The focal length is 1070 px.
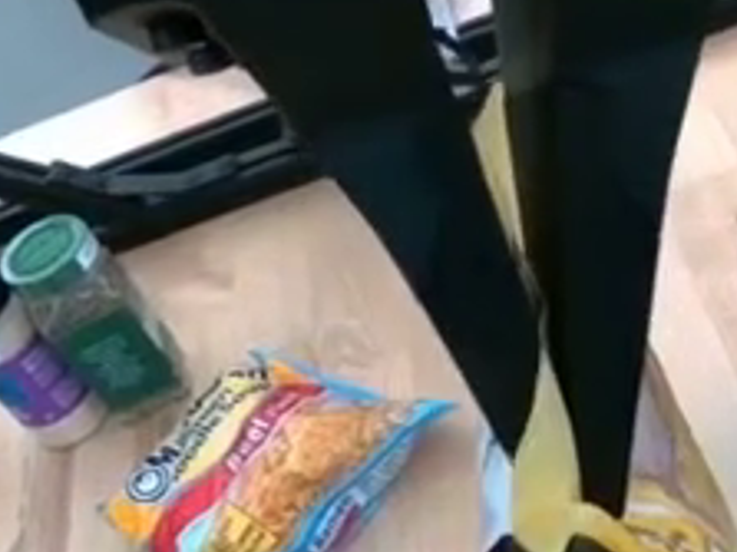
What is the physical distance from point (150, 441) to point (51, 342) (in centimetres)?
7.2

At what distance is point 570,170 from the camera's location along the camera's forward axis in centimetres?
11.0

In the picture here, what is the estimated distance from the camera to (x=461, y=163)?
110mm

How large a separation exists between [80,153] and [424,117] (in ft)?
2.256

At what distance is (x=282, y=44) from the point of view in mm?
102

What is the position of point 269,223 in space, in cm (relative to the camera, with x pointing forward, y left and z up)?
(64.4, 5.7, 3.0)

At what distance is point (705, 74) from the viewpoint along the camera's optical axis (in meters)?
0.594

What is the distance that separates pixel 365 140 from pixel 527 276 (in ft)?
0.080

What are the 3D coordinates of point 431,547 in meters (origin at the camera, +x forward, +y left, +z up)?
(0.446, -0.027, -0.116)

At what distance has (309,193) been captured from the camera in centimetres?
65.1

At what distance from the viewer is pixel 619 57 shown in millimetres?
107

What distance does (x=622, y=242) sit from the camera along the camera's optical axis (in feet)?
0.370

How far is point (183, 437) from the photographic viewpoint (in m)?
0.487

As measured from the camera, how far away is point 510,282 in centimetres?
11.4

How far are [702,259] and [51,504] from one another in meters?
0.348

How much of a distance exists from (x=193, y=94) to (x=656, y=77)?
67.2cm

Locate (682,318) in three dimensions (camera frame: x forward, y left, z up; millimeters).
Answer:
(482, -144, -20)
